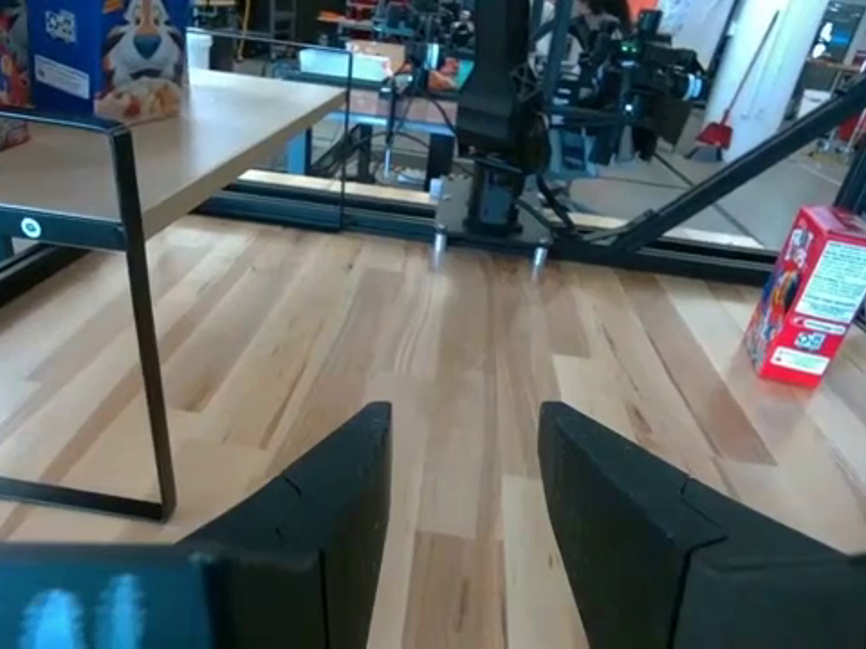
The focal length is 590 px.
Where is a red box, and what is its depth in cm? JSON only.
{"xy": [836, 251], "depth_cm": 40.2}
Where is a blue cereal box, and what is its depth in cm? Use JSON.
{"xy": [105, 44], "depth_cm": 30.8}
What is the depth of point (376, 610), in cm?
24.9
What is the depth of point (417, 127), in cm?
160.1
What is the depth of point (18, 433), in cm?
31.6
